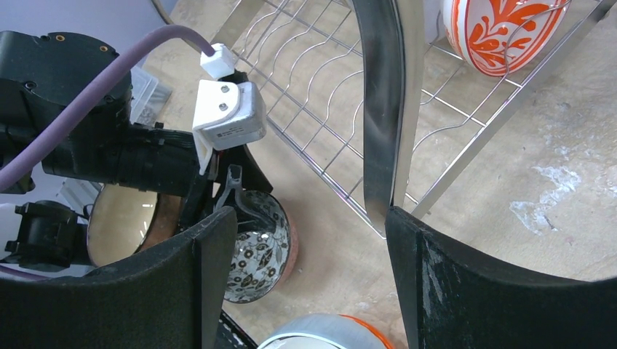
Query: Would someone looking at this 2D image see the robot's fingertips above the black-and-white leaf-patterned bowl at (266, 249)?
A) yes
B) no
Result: A)
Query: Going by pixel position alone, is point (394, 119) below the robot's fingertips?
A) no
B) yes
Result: A)
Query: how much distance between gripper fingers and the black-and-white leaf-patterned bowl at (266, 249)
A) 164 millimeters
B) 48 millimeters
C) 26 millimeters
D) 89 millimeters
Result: A)
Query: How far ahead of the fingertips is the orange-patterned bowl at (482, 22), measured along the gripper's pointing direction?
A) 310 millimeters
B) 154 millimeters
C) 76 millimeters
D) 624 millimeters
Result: B)
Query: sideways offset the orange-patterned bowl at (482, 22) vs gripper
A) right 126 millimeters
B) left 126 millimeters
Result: A)
